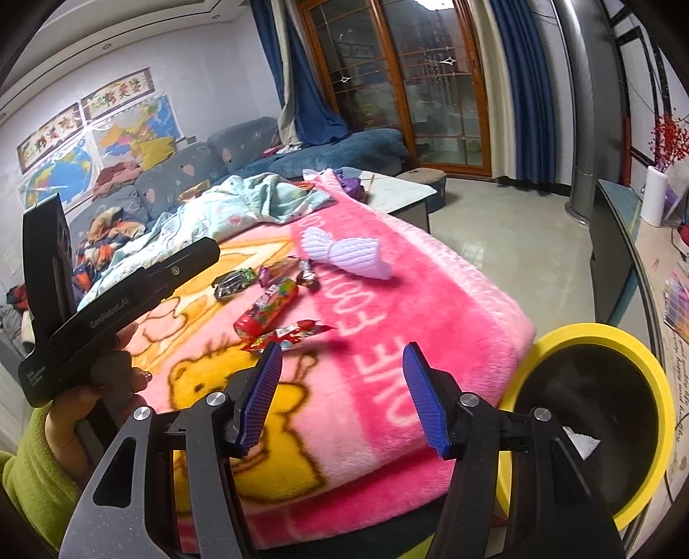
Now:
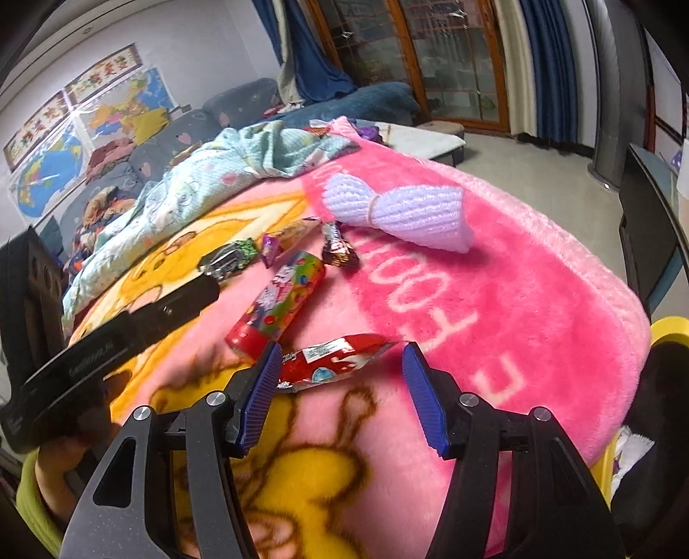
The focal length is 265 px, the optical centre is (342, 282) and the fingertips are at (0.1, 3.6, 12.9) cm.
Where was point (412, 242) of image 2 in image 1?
[353, 273]
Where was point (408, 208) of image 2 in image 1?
[347, 252]
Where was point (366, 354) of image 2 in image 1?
[306, 331]
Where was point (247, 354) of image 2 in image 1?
[247, 334]
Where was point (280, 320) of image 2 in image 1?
[268, 315]
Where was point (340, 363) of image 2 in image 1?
[294, 337]
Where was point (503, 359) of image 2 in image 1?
[395, 338]
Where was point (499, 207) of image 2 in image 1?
[422, 249]
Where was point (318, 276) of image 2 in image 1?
[293, 292]
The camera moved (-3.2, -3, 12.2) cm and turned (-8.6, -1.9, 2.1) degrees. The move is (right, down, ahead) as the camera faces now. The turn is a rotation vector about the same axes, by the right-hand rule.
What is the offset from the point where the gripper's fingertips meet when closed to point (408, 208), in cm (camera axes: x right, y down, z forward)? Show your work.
Same point in image 1: (347, 252)
Lens distortion: too large to triangulate
Estimated depth ≈ 17.7 cm
Right of the camera ≈ 4.7 cm
Down from the camera ≈ -5.2 cm
From the fingertips = (right, down, depth) - fingertips = (4.7, -5.2, 17.7) - (0.1, 3.6, 12.9) = (4.6, -8.8, 4.8) cm
If I closed now, would that point be between the fingertips? no
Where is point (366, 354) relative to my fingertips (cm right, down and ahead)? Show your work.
Same point in image 1: (306, 331)
Lens distortion: small
With the camera's turn undone = (306, 331) rotated by (8.6, 1.9, -2.1) degrees = (317, 292)
Disparity in y = 292 - 354 = -62 px
Pixels from centre = 292 - 282 = 10 px
Depth = (focal length * move down - pixels from centre * move ahead) / disparity = (265 * (-3) - 10 * 12.2) / (-62) = (-795 - 122) / (-62) = -917 / (-62) = 14.8 cm
Right of the camera ≈ 1.4 cm
Down from the camera ≈ 4.2 cm
From the fingertips = (right, down, depth) - fingertips = (1.4, 4.2, 14.8) - (0.1, 3.6, 12.9) = (1.3, 0.6, 1.9) cm
If I closed now, would that point be between the fingertips? no
